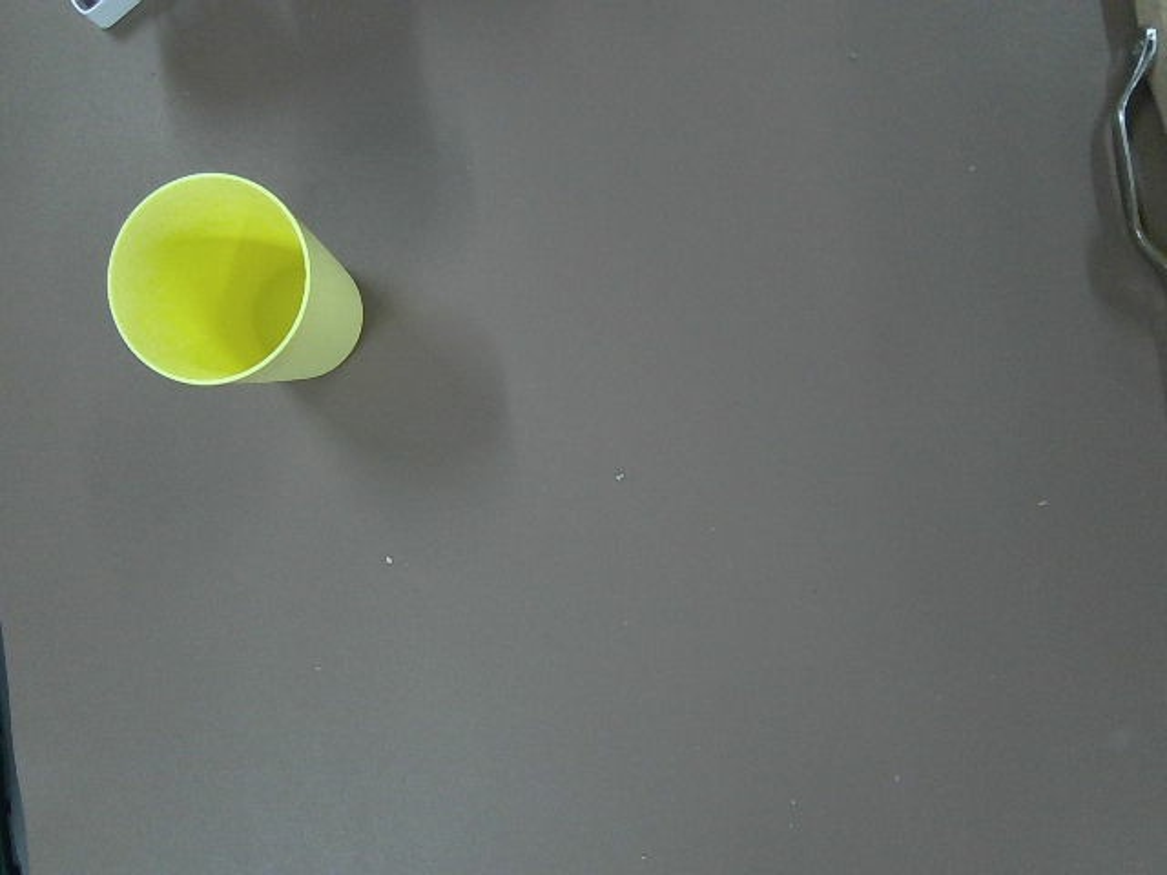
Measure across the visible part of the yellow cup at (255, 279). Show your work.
Actual span ≈ 9.2 cm
Opposite edges: (108, 279), (354, 279)
Span in the image = 354 − 108 = 246 px
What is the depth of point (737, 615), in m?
0.353
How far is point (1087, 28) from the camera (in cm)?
34.6
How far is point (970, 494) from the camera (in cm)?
34.6
